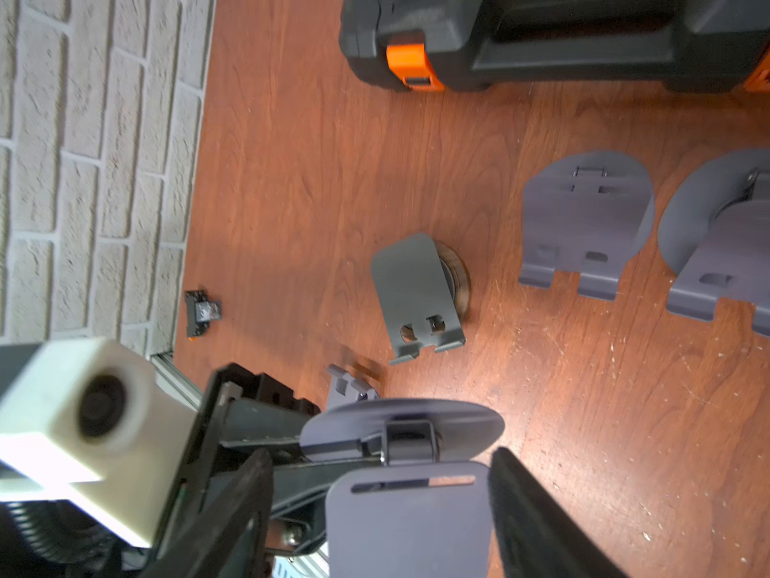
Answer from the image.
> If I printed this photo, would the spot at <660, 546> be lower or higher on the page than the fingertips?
Lower.
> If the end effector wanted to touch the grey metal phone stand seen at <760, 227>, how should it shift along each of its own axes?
Right 0.163m / up 0.045m / forward 0.075m.
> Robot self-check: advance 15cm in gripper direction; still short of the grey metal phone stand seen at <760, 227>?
No.
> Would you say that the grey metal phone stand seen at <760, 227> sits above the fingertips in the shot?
Yes.
